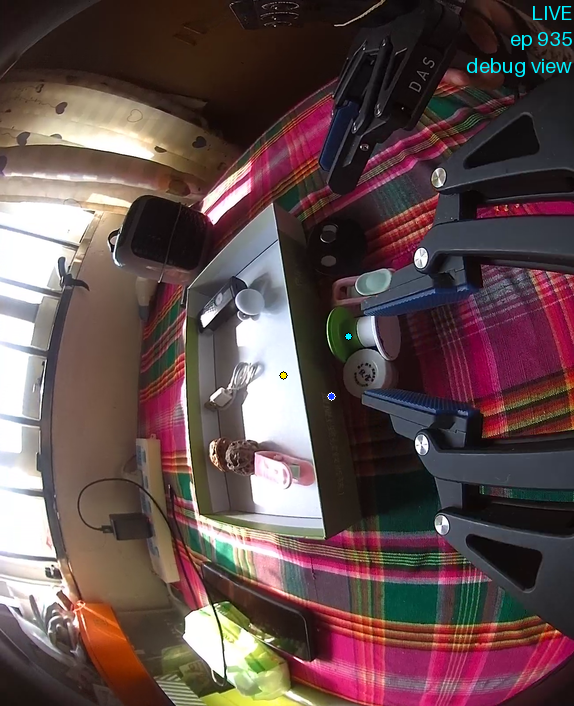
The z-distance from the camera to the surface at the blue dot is 0.16m.
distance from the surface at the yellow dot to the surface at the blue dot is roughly 0.06m
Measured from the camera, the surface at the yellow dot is 0.21m away.
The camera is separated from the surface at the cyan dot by 0.15m.
